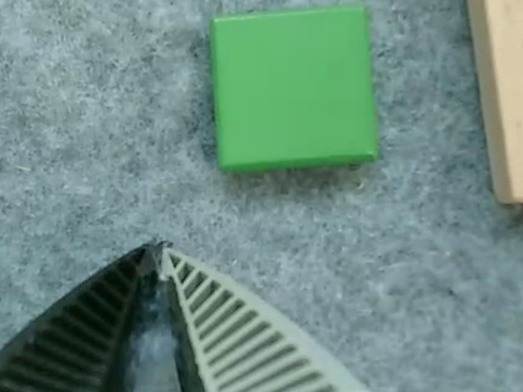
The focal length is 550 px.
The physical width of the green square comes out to three centimetres.
